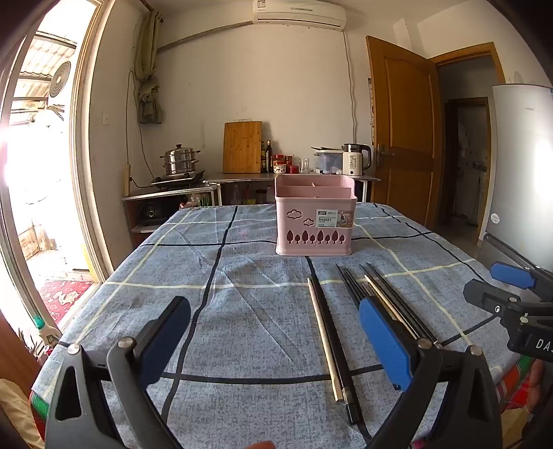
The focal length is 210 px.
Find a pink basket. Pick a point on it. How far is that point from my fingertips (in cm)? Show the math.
Where the fingertips would meet: at (272, 292), depth ≈ 13.1 cm
Pink basket: at (315, 206), depth ≈ 35.9 cm
Ahead = object depth − fingertip depth = 35.9 − 13.1 = 22.8 cm
Right of the fingertips ≈ 7.3 cm
Down from the fingertips ≈ -8.8 cm
Total distance = √(ahead² + right² + down²) = √(22.8² + 7.3² + (-8.8)²) = 25.5 cm
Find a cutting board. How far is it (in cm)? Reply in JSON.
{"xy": [242, 136], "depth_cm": 155.6}
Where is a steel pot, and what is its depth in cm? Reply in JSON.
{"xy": [181, 159], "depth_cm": 132.6}
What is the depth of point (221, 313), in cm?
24.8
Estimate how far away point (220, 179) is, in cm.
133.5
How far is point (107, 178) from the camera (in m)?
1.03
